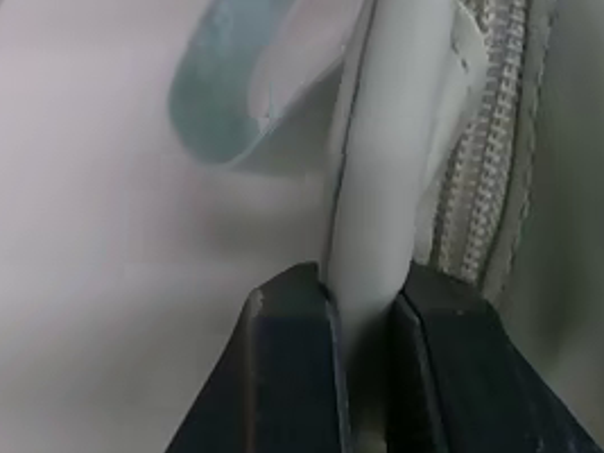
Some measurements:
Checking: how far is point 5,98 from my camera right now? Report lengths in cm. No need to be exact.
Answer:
31 cm
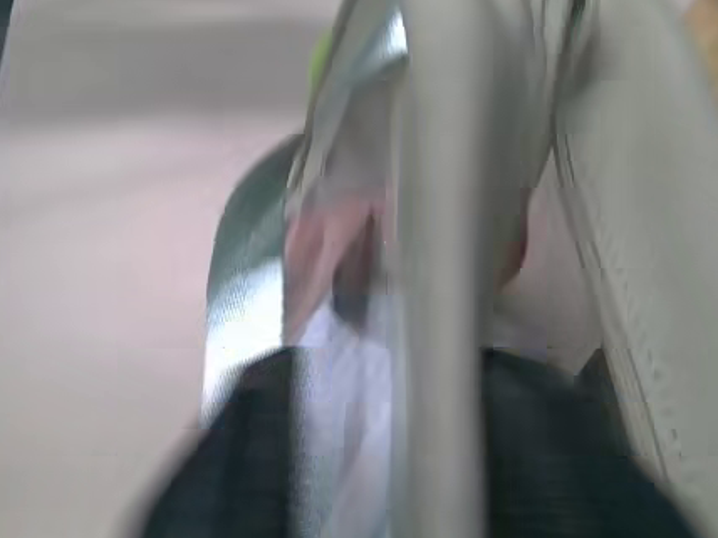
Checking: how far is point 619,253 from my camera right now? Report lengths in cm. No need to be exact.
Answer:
11 cm
